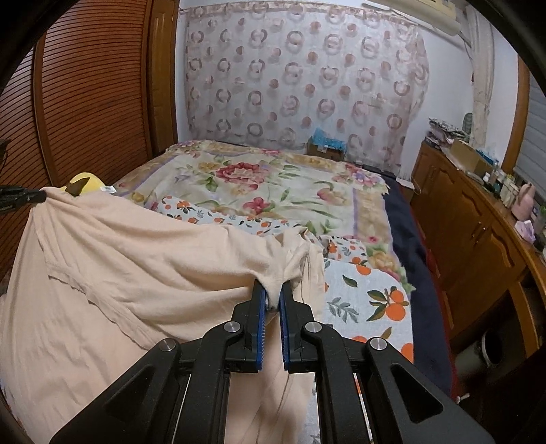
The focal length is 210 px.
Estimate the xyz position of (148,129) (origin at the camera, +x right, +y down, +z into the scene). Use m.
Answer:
(-0.684, -0.635, 1.024)

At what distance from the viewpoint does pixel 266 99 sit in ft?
5.622

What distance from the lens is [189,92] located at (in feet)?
5.826

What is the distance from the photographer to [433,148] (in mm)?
1366

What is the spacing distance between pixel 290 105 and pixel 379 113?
807mm

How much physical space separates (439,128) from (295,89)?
4.387 ft

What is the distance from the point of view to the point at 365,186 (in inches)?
43.47

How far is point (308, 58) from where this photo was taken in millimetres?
1386

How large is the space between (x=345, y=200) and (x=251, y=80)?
4.950 feet

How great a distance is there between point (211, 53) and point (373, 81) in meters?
1.492

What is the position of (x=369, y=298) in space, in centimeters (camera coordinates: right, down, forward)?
(13.4, 7.8, 25.8)

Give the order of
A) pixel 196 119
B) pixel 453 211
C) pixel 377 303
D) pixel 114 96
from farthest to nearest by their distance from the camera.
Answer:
pixel 196 119, pixel 453 211, pixel 114 96, pixel 377 303

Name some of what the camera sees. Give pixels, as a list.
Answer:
- shirt [137,266]
- cabinet [478,232]

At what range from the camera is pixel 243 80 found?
1.632m

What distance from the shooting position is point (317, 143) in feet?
5.893

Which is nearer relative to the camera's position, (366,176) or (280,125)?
(366,176)

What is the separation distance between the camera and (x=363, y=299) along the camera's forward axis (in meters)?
0.257

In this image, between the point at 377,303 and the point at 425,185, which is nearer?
the point at 377,303
